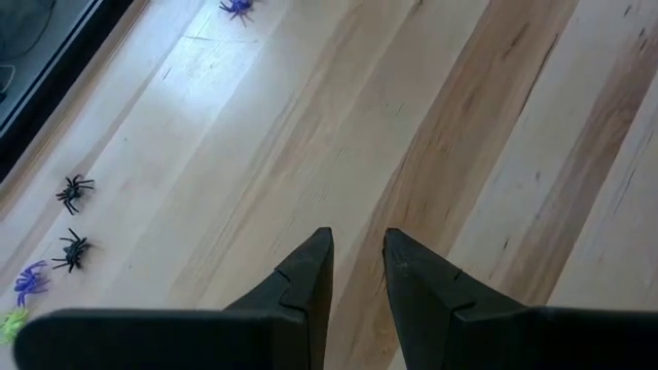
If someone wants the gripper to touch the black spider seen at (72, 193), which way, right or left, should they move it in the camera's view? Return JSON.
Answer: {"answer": "left"}
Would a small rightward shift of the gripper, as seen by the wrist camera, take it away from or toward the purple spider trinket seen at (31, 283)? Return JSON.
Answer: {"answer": "away from"}
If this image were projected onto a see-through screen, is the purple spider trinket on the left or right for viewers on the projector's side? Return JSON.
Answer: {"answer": "left"}
